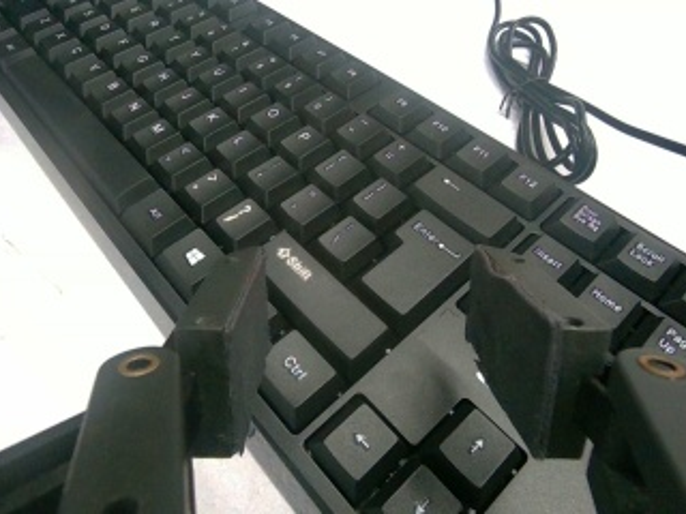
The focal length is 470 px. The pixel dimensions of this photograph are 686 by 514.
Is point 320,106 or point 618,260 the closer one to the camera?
point 618,260

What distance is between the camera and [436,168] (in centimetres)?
16.4

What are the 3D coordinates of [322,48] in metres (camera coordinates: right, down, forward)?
(-0.009, -0.091, 0.202)

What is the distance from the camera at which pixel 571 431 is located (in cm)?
7.4

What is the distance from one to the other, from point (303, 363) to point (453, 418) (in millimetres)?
40

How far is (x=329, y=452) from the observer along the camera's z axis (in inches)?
4.26

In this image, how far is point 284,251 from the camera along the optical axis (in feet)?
0.460

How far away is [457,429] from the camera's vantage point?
0.111 m

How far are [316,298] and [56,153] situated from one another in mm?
123

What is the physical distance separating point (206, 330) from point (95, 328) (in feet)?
0.324

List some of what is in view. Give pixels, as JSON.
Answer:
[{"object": "coiled cable", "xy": [537, 101]}]

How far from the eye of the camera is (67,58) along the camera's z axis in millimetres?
203

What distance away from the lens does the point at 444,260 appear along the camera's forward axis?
138 mm

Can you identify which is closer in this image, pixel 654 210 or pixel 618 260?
pixel 618 260

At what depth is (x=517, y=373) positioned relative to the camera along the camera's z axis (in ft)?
0.262

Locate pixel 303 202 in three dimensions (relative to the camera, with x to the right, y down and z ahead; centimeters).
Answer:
(-1.3, -1.8, 15.1)

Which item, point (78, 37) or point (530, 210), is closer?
point (530, 210)

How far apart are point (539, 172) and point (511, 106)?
7.0 centimetres
